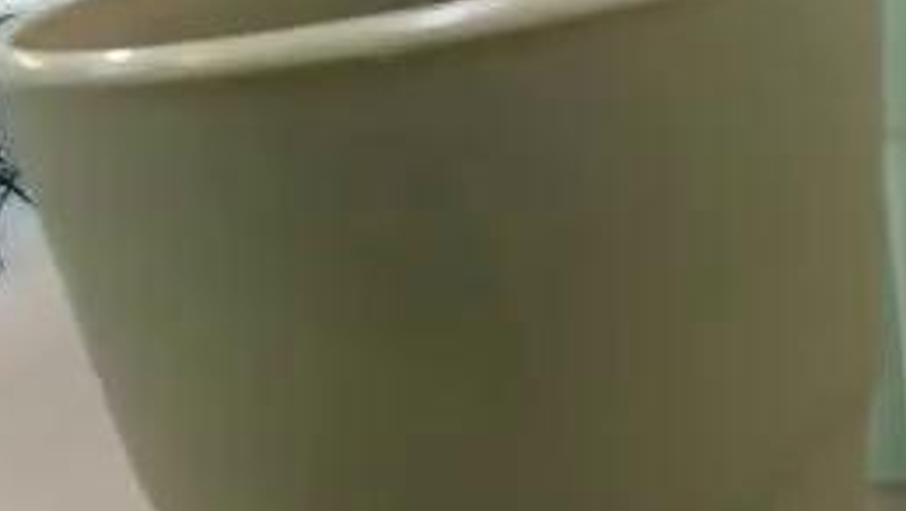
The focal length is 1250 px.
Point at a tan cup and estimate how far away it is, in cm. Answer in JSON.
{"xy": [466, 215], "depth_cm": 7.4}
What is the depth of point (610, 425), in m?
0.083
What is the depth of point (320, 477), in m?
0.085
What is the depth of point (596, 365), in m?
0.080
